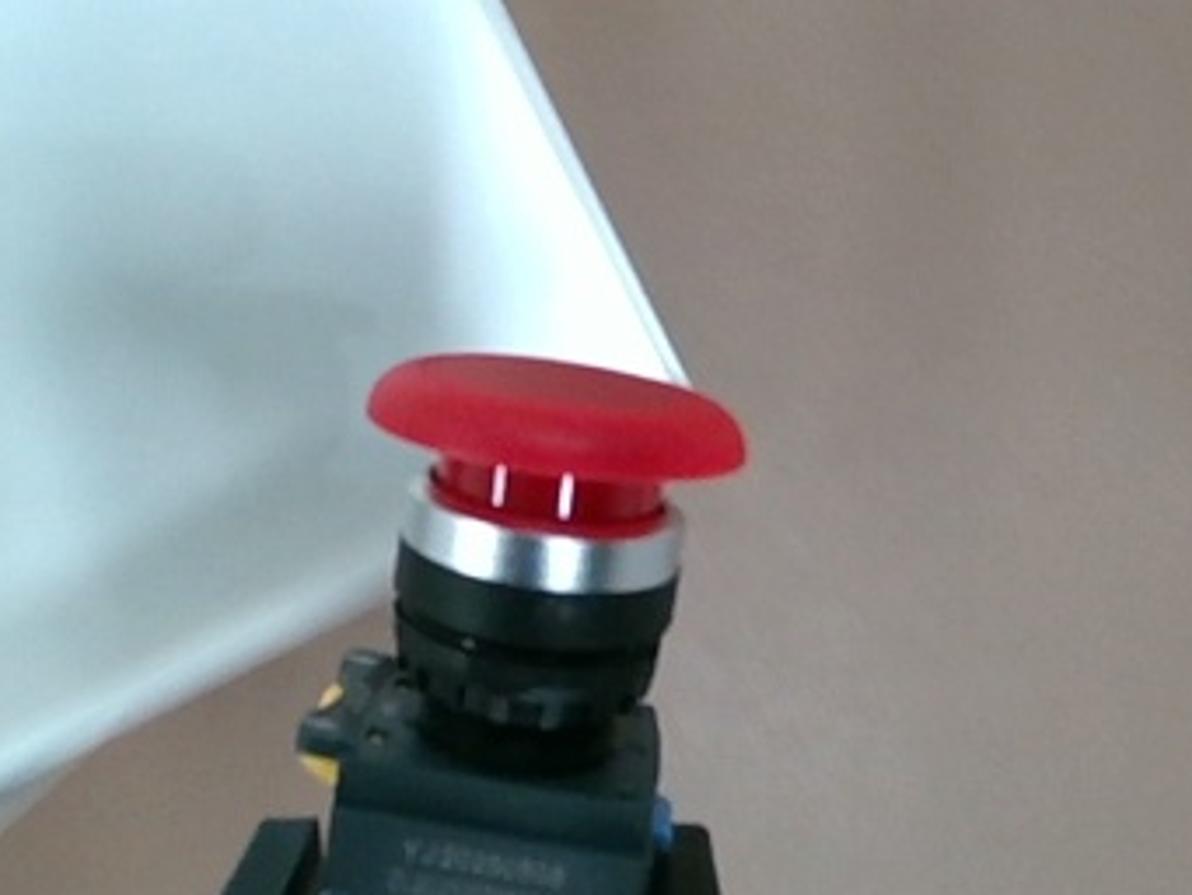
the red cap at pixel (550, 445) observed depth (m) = 0.130
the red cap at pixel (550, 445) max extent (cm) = 3.6
